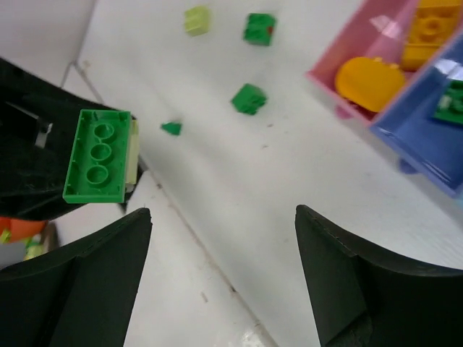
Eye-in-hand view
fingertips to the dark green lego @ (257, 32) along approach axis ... 27.0 cm
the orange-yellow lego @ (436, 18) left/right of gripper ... right
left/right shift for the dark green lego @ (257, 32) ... right 3.7 cm
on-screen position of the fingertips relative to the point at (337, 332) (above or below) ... above
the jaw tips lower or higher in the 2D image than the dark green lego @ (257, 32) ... lower
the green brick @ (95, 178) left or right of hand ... left
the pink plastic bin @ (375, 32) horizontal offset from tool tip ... right 13.9 cm
